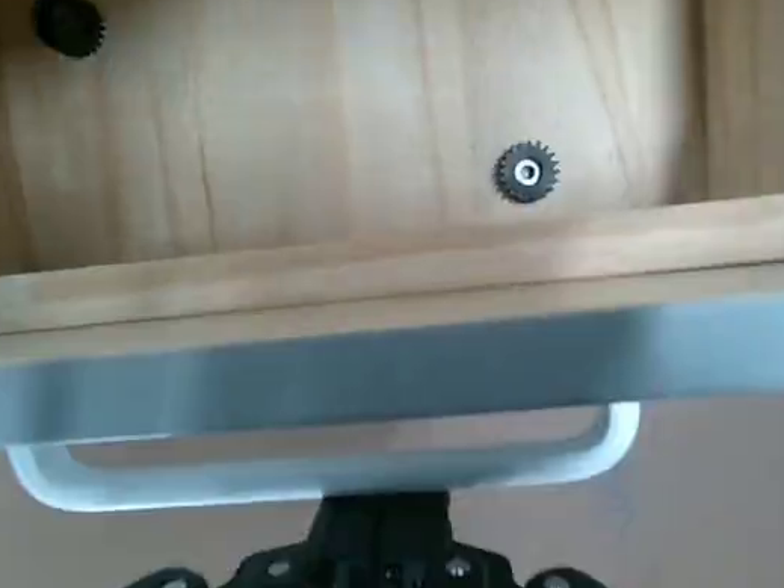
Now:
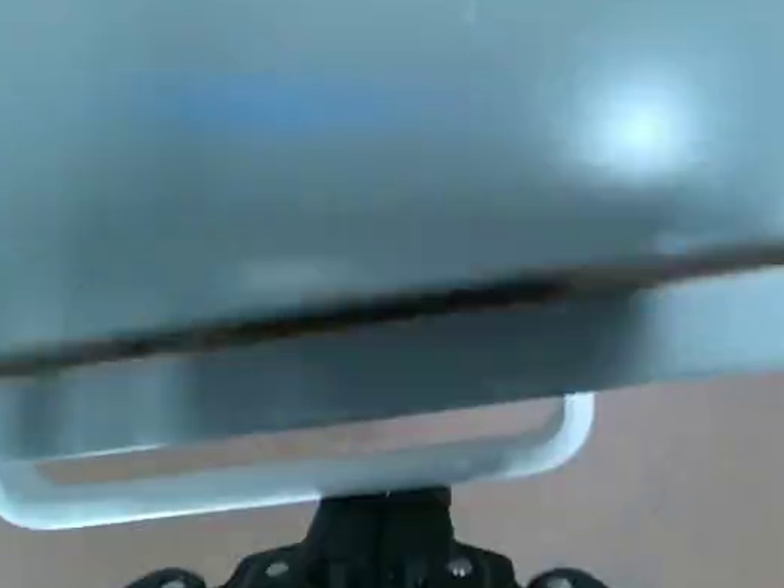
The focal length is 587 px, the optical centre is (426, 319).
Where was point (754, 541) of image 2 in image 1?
[758, 445]
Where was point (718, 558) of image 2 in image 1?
[720, 461]
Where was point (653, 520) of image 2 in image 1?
[655, 418]
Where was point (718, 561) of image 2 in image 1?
[720, 464]
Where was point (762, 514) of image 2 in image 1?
[767, 416]
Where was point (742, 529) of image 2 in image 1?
[746, 431]
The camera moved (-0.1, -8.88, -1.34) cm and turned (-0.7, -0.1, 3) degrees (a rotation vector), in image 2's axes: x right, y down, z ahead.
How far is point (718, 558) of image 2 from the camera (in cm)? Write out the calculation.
In image 1: (720, 461)
Lens distortion: small
Without the rotation = (720, 461) rotated by (0.7, 0.1, -3) degrees = (727, 438)
Parallax in y = 438 - 558 = -120 px
Pixels from centre = 438 - 319 = 119 px
Depth = (focal length * move down - pixels from centre * move ahead) / parallax = (587 * (-8.88) - 119 * (-1.34)) / (-120) = (-5212.56 - (-159.46)) / (-120) = -5053.1 / (-120) = 42.1 cm
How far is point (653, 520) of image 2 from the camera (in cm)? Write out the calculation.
In image 1: (655, 418)
Lens distortion: small
Without the rotation = (655, 418) rotated by (0.7, 0.1, -3) degrees = (660, 399)
Parallax in y = 399 - 520 = -121 px
Pixels from centre = 399 - 319 = 80 px
Depth = (focal length * move down - pixels from centre * move ahead) / parallax = (587 * (-8.88) - 80 * (-1.34)) / (-121) = (-5212.56 - (-107.2)) / (-121) = -5105.36 / (-121) = 42.2 cm
